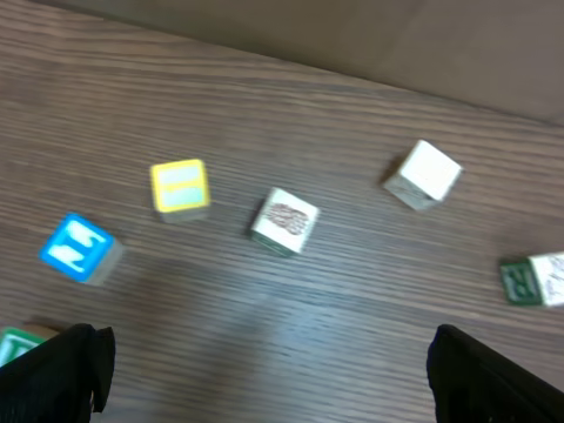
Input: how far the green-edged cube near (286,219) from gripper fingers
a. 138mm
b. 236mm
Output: a. 138mm
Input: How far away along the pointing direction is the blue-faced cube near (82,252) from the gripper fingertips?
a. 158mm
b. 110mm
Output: b. 110mm
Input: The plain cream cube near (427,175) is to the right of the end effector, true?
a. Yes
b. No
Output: a. Yes
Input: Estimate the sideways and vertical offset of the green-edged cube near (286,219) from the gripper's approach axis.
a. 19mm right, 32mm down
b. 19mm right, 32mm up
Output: a. 19mm right, 32mm down
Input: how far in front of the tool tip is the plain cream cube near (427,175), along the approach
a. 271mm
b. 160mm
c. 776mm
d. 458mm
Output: b. 160mm
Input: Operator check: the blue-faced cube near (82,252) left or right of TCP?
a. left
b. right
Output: a. left
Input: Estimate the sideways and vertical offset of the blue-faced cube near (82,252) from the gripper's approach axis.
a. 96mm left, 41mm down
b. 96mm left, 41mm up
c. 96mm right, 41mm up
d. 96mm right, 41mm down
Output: a. 96mm left, 41mm down
